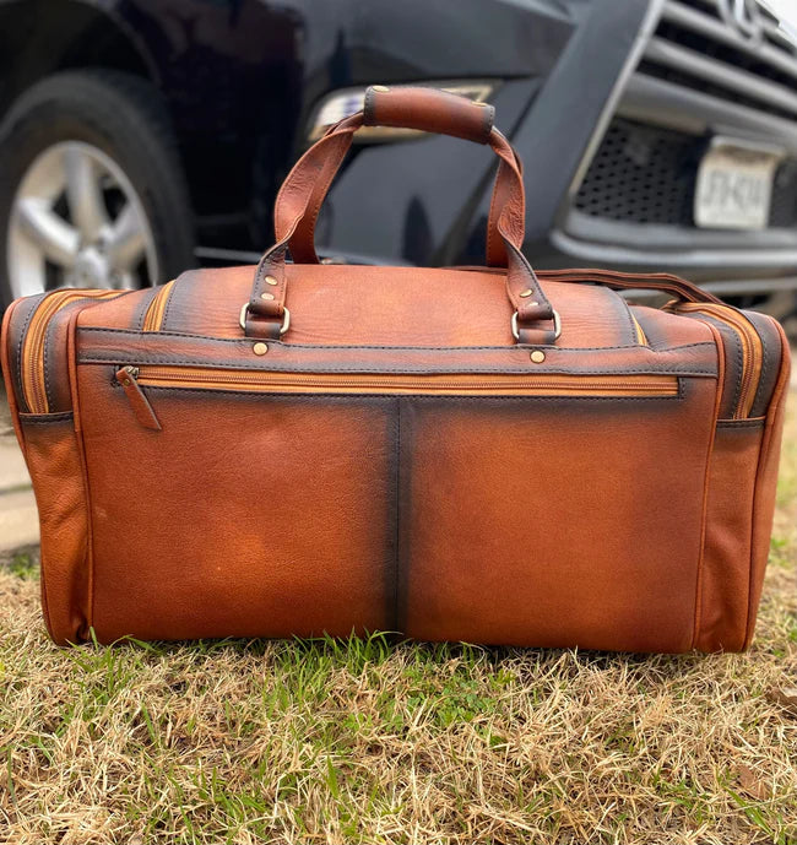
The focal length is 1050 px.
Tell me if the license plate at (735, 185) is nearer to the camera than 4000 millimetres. yes
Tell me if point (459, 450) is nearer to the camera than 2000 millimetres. yes
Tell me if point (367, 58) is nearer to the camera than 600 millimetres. no
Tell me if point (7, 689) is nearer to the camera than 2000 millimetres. yes
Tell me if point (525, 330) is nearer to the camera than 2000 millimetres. yes
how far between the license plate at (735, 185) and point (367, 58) approx 762 millimetres
